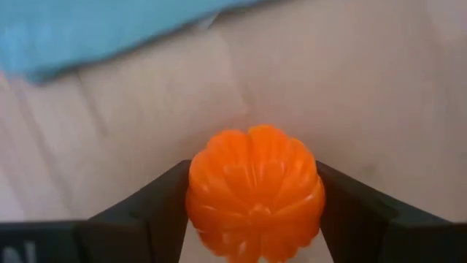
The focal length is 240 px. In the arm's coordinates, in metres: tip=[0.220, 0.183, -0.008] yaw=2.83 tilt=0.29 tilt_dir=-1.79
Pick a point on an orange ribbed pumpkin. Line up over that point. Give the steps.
Orange ribbed pumpkin: at (255, 191)
Going straight down, the gripper lands at: (256, 170)
Offset right in the image ≈ -0.003 m
Offset up in the image ≈ 0.001 m
Image right, in the arm's axes = (cos(yaw), sin(yaw)) = (cos(2.83), sin(2.83)) = (-0.952, 0.307)
Image up, in the arm's axes = (-sin(yaw), cos(yaw)) = (-0.307, -0.952)
Move = offset right × image right + offset up × image up = -0.003 × (-0.952, 0.307) + 0.001 × (-0.307, -0.952) = (0.003, -0.002) m
Goal = tip + move = (0.220, 0.183) + (0.003, -0.002) = (0.223, 0.181) m
Distance to move = √(0.003² + (-0.002)²) = 0.004 m
Lined up to begin with (within 0.02 m)? 0.004 < 0.02, so yes
